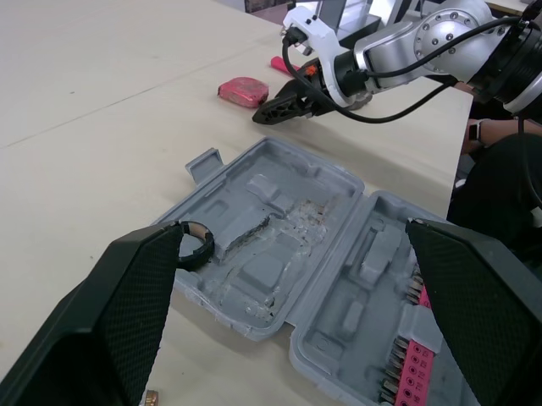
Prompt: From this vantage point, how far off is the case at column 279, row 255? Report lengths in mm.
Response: 268 millimetres.

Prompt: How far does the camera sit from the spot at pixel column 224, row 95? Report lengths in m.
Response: 0.456 metres.

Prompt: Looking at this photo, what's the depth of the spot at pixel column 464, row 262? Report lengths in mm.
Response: 74 millimetres.

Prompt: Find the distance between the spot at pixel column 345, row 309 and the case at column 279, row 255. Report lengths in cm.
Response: 6.4 centimetres.

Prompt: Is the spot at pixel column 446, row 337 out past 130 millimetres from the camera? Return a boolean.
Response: False

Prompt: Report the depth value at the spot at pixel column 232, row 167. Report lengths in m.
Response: 0.320 metres.

